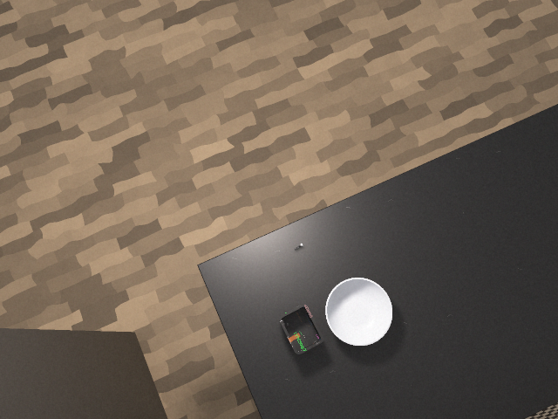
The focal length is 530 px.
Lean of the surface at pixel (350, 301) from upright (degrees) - 87°
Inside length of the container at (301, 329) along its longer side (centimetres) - 8cm
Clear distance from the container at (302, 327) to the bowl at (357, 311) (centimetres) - 2cm
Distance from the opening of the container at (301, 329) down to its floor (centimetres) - 5cm
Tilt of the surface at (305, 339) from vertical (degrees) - 90°
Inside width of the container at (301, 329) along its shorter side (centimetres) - 6cm
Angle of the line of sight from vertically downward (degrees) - 13°
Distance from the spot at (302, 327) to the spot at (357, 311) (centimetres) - 12cm
